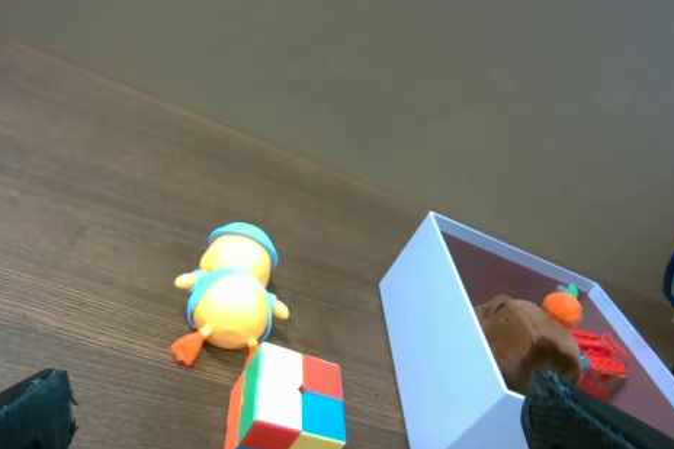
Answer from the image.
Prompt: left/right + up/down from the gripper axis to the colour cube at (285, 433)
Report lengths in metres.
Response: Left by 0.007 metres, then down by 0.117 metres

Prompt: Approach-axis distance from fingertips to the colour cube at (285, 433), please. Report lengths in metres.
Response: Approximately 0.089 metres

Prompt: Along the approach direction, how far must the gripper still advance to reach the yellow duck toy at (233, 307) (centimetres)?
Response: Approximately 16.8 centimetres

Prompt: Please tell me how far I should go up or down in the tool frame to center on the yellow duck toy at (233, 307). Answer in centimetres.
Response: Down by 10.0 centimetres

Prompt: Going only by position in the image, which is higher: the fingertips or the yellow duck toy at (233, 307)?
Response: The yellow duck toy at (233, 307)

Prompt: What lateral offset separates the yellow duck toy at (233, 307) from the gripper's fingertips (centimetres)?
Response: Left by 4.1 centimetres

